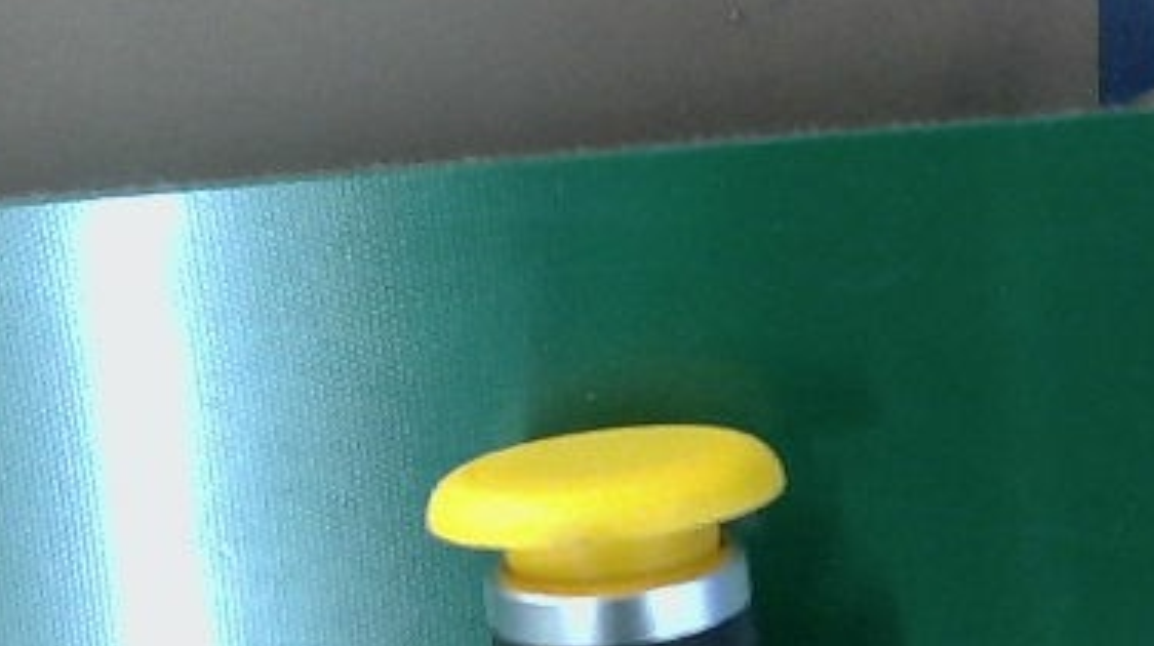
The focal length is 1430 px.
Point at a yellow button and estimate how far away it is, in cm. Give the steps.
Position in the image: (601, 509)
Edges: (436, 532), (784, 488)
Apparent span = √((784 − 436)² + (532 − 488)²) = 351 px
Actual span ≈ 4.0 cm
Distance = focal length × actual span / apparent span = 1430 × 4.0 / 351 = 16.3 cm
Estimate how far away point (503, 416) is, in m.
0.179
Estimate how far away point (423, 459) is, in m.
0.180
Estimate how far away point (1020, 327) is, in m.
0.172
